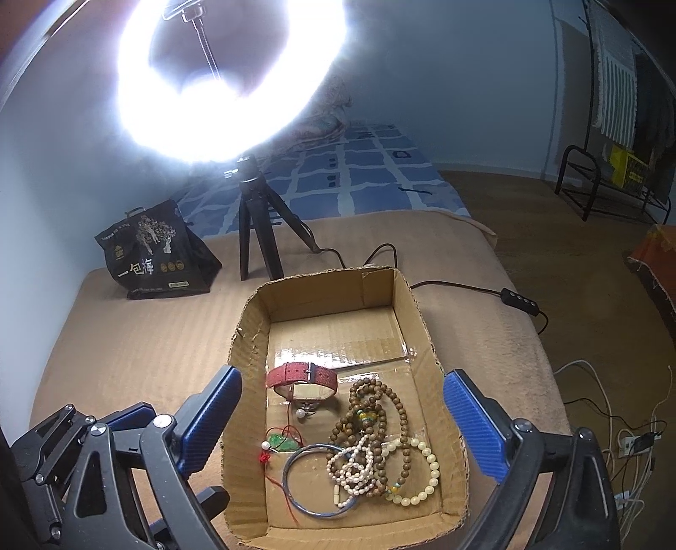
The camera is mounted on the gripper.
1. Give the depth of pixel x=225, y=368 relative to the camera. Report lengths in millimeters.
about 103 millimeters
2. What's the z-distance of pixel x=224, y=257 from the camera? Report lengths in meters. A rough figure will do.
about 0.45 meters
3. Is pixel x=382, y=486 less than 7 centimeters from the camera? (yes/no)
no
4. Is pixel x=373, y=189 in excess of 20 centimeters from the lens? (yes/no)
yes
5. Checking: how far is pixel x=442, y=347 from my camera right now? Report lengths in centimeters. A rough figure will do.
about 27 centimeters
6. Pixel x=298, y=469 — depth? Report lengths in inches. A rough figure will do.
about 8 inches
